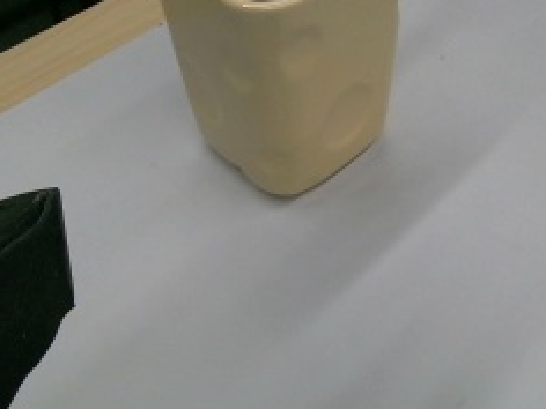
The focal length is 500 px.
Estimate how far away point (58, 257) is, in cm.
8.9
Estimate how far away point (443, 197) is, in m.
0.247
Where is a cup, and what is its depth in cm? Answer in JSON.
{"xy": [283, 56], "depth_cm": 17.9}
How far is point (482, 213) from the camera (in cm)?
24.0
